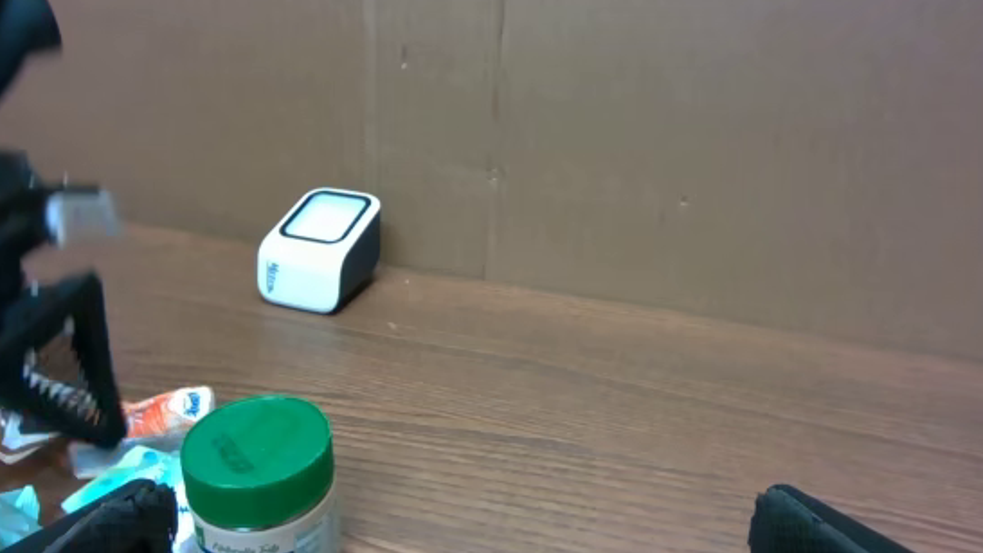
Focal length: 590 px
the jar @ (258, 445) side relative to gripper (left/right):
left
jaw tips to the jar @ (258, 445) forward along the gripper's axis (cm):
13.7
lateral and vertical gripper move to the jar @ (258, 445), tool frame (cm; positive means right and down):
(-9.8, 9.7)
